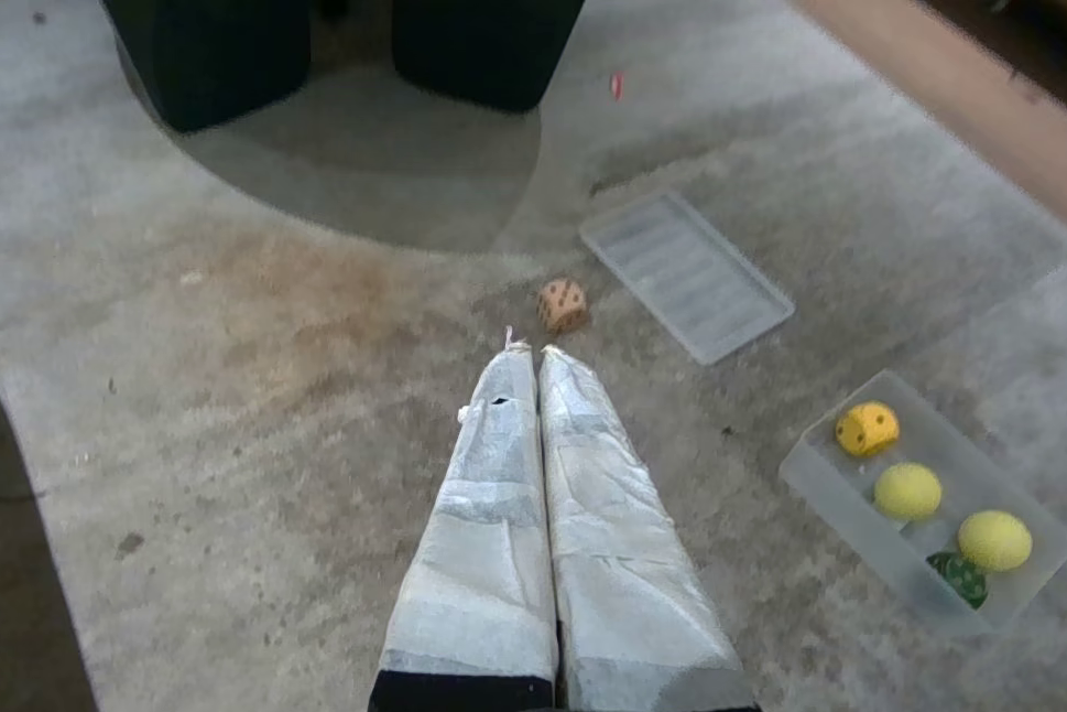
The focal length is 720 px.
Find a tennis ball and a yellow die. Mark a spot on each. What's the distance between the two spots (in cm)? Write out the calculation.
Tennis ball: at (908, 486), depth: about 80.0 cm
Yellow die: at (869, 431), depth: about 83.8 cm
Difference across the image: about 6.5 cm
Depth difference = 83.8 - 80.0 = 3.8 cm
Distance = sqrt(difference across the image^2 + depth difference^2) = sqrt(6.5^2 + 3.8^2) = 7.5 cm
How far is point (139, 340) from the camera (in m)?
0.84
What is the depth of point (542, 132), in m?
1.13
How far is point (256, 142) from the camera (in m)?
1.03
